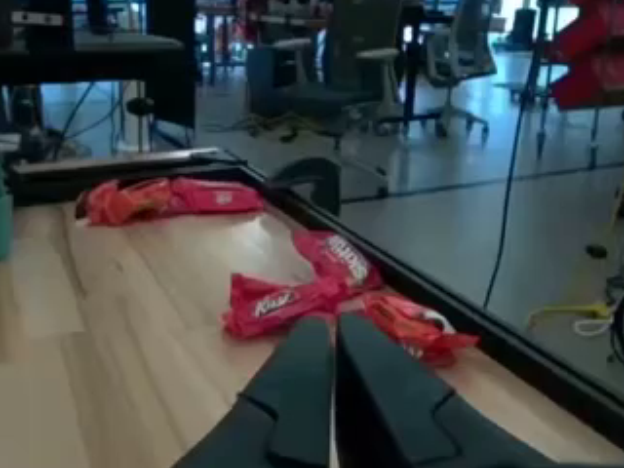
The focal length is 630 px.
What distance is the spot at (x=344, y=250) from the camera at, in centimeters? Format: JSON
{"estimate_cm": 55.5}

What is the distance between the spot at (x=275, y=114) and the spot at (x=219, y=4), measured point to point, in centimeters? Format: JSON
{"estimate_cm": 101.0}

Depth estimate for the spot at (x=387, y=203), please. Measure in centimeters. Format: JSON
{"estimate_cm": 335.1}

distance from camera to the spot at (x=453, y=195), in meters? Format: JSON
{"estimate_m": 3.506}

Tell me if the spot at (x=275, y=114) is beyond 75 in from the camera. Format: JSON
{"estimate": true}

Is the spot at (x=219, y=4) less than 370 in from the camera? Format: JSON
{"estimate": true}

